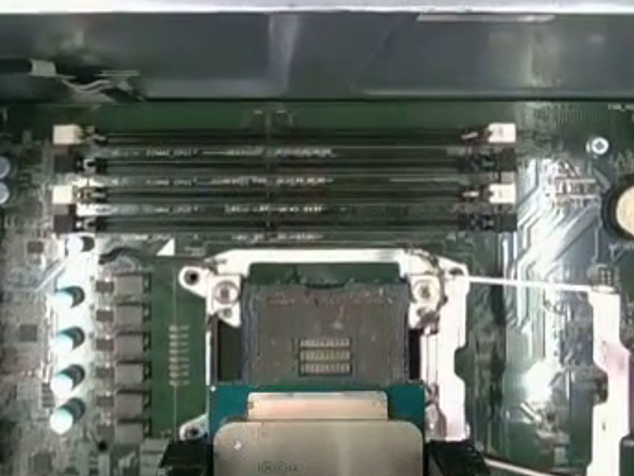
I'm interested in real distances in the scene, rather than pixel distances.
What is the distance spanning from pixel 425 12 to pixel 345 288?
157mm

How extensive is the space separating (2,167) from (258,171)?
90mm

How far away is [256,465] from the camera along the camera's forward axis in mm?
147

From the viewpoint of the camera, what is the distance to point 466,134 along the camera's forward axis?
0.864ft

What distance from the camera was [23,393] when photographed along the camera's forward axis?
0.261 m

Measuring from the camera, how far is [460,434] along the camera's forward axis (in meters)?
0.265

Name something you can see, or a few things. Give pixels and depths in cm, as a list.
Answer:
- open socket [314,328]: 26.4 cm

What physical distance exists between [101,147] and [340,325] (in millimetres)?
106

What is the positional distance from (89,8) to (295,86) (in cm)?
13.3

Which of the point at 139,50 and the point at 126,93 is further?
the point at 126,93

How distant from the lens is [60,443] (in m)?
0.263

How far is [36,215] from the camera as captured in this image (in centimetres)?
25.9

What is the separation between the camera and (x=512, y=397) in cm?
27.3

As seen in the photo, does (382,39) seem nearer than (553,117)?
Yes

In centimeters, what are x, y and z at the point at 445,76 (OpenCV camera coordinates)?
(4.0, -5.0, 22.8)

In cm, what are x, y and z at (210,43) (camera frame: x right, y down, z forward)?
(-2.7, -4.9, 17.9)

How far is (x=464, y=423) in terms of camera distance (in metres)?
0.272
